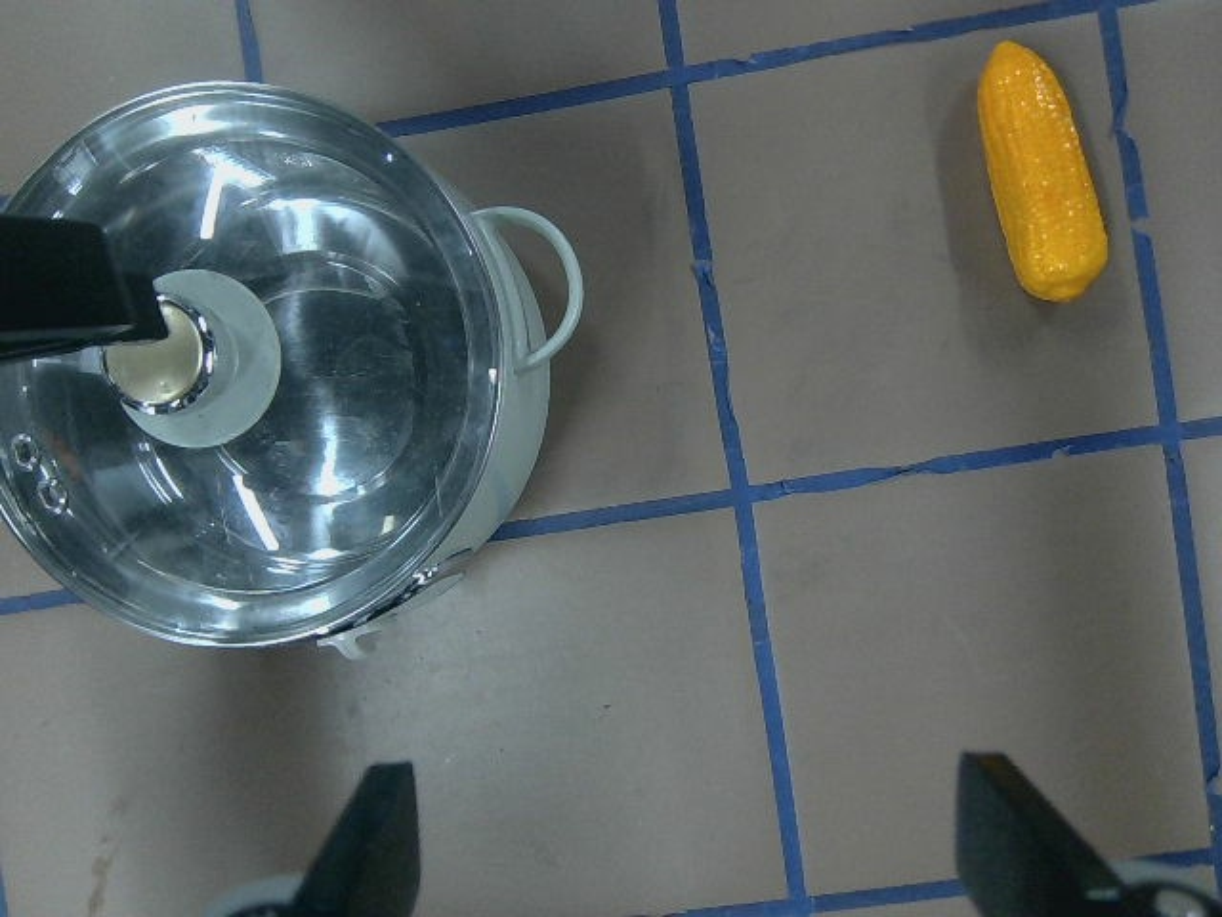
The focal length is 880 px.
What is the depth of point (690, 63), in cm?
49.5
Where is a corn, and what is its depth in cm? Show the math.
Position in the image: (1041, 169)
Edges: (1001, 42), (1074, 299)
Span in pixels = sqrt((1074 - 1001)^2 + (299 - 42)^2) = 267 px
Physical span ≈ 14.0 cm
Depth = focal length * physical span / span in pixels = 880 * 14.0 / 267 = 46.1 cm
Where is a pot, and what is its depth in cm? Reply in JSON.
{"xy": [522, 409], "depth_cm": 42.0}
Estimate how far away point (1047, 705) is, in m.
0.494
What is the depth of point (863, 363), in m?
0.494
